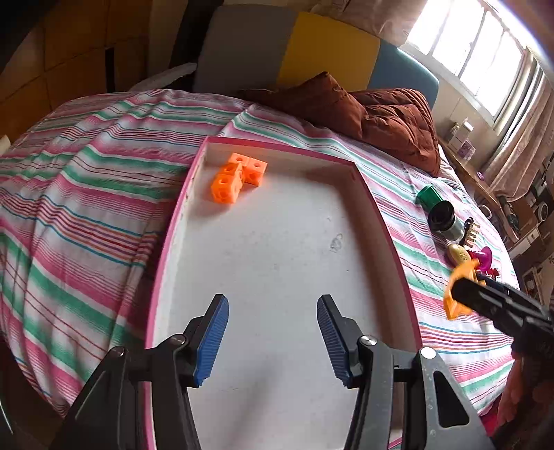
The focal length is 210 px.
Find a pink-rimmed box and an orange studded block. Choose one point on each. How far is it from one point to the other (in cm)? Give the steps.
Pink-rimmed box: at (297, 238), depth ~ 19.3 cm
Orange studded block: at (255, 169), depth ~ 20.6 cm
Difference across the image ~ 8.1 cm
Depth difference = 20.6 - 19.3 = 1.3 cm
Straight-line distance = sqrt(difference across the image**2 + depth difference**2) = sqrt(8.1**2 + 1.3**2) = 8.2 cm
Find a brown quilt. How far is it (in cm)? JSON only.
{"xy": [393, 120], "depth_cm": 37.5}
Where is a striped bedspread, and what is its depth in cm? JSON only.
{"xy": [106, 202], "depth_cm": 17.4}
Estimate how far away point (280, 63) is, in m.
0.662
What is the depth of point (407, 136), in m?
0.368
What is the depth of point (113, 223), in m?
0.163
